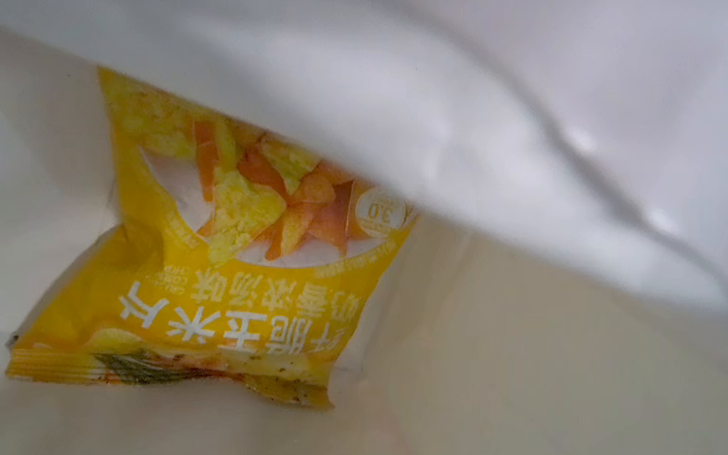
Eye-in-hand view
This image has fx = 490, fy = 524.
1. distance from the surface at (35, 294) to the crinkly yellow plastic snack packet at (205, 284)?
The real-world distance between the surface at (35, 294) and the crinkly yellow plastic snack packet at (205, 284) is approximately 7.8 centimeters.
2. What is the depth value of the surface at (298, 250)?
In camera coordinates, the surface at (298, 250) has a depth of 26.4 centimeters.
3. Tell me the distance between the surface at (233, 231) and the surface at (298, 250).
The vector from the surface at (233, 231) to the surface at (298, 250) has a length of 3.3 centimeters.
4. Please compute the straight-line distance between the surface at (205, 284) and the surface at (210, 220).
In the real scene, the surface at (205, 284) and the surface at (210, 220) are separated by 3.1 centimeters, point to point.
